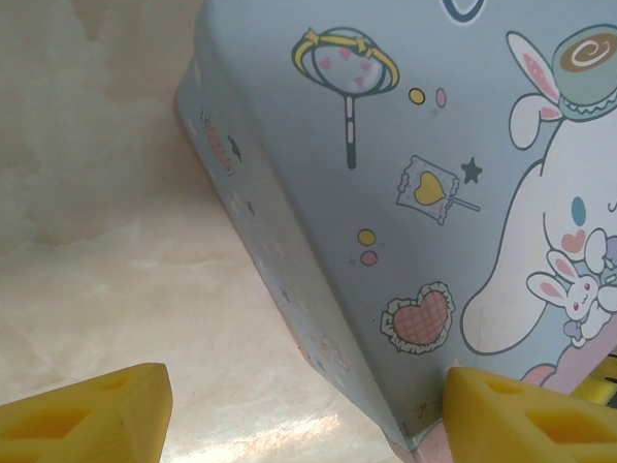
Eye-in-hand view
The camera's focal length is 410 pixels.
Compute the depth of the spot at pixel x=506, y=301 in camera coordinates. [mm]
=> 98 millimetres from the camera.
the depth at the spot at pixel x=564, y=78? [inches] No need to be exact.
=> Roughly 4 inches from the viewpoint.
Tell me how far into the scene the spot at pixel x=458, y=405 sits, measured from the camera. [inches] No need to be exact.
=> 3 inches from the camera.
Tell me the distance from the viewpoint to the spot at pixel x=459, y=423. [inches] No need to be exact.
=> 3 inches.
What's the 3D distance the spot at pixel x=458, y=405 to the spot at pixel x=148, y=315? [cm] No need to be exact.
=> About 10 centimetres apart.
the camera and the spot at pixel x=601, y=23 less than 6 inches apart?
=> yes
